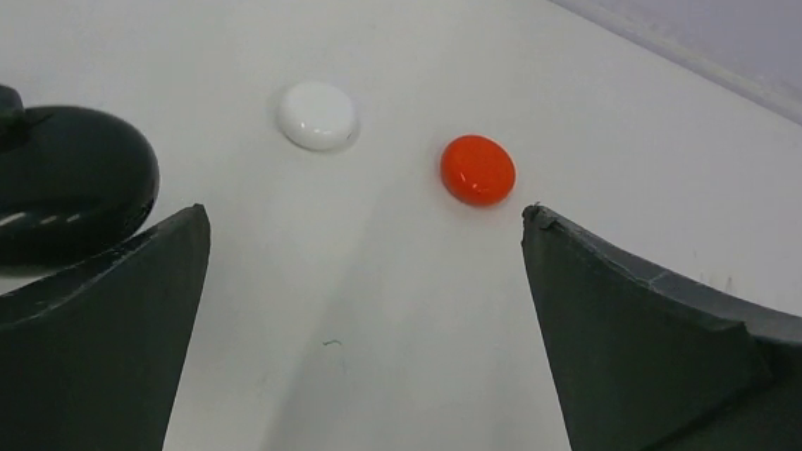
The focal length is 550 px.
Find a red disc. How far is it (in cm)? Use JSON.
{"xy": [477, 168], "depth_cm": 34.5}
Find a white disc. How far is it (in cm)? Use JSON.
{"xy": [317, 116], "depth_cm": 33.5}
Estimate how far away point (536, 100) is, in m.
0.428
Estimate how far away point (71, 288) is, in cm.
8.9
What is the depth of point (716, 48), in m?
0.498
